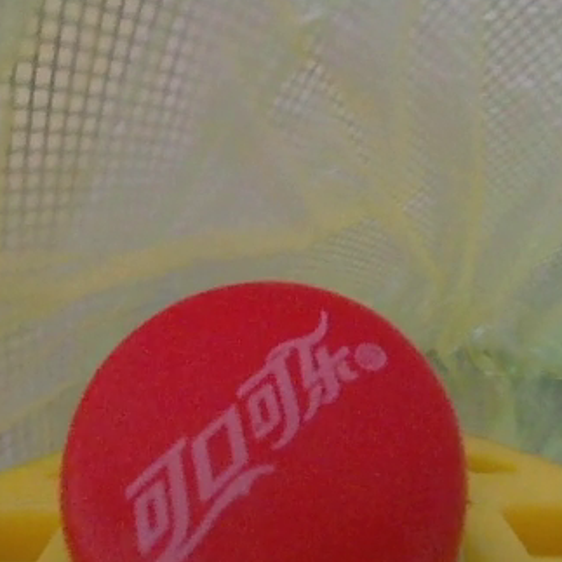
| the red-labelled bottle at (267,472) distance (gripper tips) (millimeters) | 44 |
